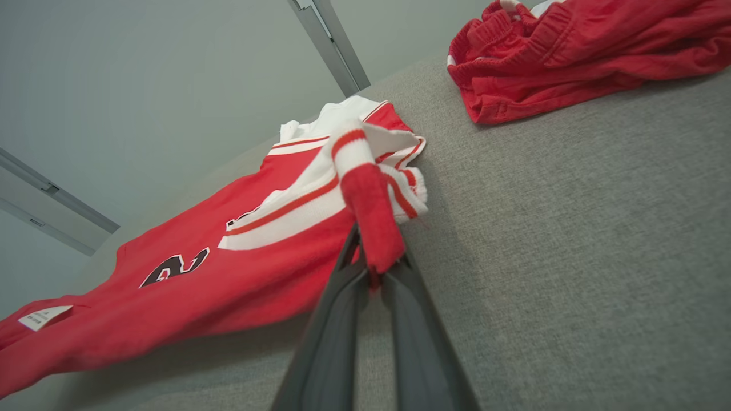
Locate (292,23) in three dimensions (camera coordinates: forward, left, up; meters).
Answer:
(0.553, 0.146, 0.359)

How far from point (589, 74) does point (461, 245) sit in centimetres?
12.9

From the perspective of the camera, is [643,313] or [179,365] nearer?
[643,313]

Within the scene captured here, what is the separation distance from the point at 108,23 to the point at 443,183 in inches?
28.92

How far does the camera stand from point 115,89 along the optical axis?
23.76 inches

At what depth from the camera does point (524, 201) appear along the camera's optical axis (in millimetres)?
152

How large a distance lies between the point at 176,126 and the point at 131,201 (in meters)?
0.33

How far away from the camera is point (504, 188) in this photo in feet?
0.53

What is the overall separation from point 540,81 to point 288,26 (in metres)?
0.54

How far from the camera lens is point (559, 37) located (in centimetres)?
15.6

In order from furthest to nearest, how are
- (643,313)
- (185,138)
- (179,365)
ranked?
(185,138), (179,365), (643,313)

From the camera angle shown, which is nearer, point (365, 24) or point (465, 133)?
point (465, 133)

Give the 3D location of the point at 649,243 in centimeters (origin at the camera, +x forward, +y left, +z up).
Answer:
(11.7, -12.2, -1.7)

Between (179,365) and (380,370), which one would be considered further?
(179,365)

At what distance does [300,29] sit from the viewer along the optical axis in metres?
0.56

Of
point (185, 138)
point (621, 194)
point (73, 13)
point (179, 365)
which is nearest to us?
point (621, 194)

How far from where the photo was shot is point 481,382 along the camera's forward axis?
4.57 inches

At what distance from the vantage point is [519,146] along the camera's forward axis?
0.579 ft

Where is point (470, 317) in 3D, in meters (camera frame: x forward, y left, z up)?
(0.131, -0.049, -0.053)

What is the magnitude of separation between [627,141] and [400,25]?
0.54 m

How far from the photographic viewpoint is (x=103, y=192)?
78.9 cm

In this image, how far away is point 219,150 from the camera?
28.67 inches

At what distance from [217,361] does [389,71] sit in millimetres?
618
